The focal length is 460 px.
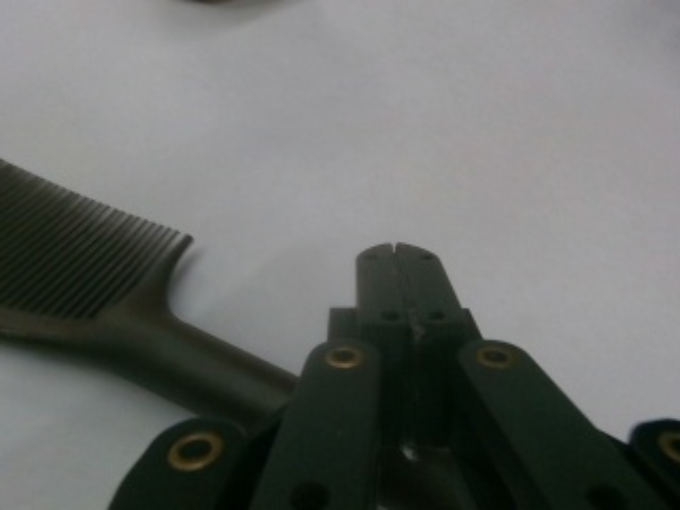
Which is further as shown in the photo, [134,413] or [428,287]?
[134,413]

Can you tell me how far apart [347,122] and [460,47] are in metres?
0.097

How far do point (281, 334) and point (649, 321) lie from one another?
0.138m

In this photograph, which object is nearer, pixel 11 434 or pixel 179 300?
pixel 11 434

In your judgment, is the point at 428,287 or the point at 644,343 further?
the point at 644,343

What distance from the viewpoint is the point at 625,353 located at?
161 mm

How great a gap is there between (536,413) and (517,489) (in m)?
0.010

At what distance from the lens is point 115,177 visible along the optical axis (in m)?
0.160

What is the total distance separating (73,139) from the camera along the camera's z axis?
0.165 meters

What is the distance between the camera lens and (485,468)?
0.216 ft

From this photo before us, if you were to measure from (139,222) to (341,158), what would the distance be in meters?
0.079

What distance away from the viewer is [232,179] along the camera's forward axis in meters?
0.169

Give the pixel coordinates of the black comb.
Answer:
(35, 268)

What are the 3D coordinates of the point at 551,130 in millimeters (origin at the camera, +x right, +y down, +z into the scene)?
(104, -61, 224)

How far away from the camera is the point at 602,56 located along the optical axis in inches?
10.87

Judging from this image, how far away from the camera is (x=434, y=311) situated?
8.2cm

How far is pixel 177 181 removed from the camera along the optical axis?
0.164 m

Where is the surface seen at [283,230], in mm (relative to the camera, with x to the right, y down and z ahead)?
(-20, -9, 161)
